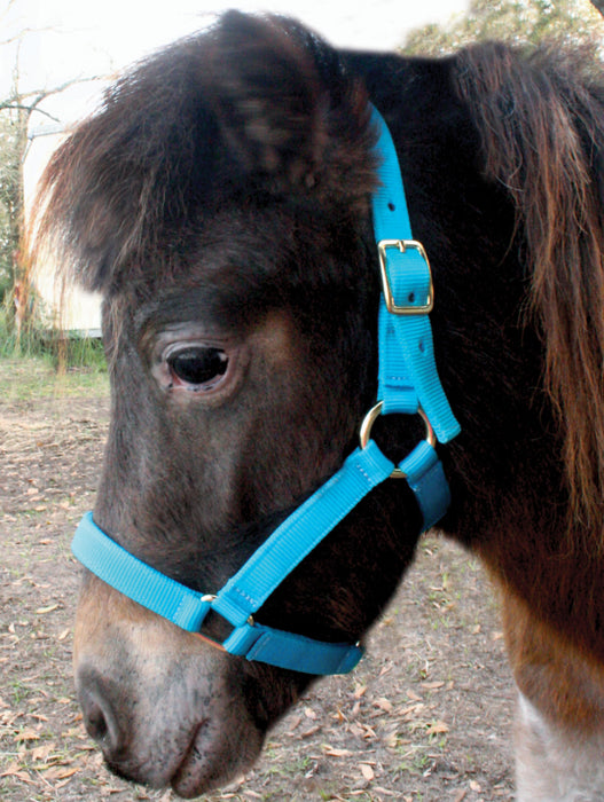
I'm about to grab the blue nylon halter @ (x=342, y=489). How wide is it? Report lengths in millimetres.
173 mm.

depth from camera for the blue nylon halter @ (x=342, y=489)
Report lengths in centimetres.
46.5 cm.

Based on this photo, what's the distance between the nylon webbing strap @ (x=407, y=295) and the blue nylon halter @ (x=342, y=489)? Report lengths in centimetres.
10.3 cm.

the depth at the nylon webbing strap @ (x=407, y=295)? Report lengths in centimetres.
45.4 cm.

